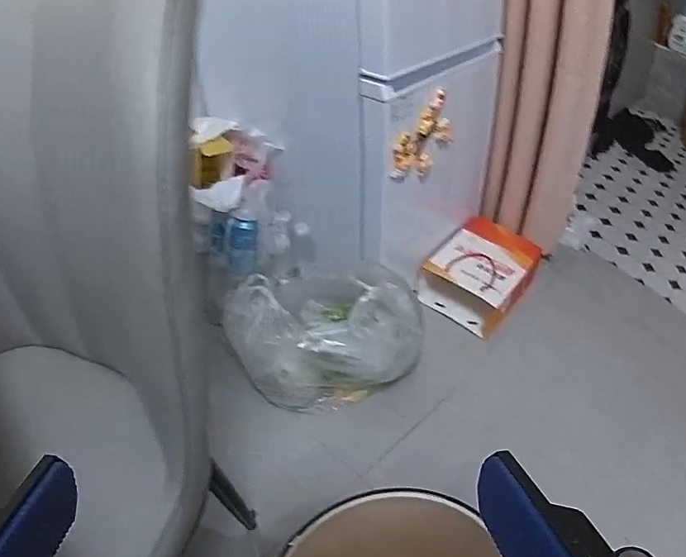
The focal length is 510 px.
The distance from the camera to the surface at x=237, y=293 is 91.2 cm.
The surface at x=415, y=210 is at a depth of 103.1 cm.
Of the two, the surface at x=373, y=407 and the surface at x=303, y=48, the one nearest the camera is the surface at x=303, y=48.
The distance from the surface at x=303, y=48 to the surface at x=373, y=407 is 69.9 cm.
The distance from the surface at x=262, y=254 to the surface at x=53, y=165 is 59.0 cm.
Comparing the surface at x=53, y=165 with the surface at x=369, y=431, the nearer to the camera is the surface at x=53, y=165.
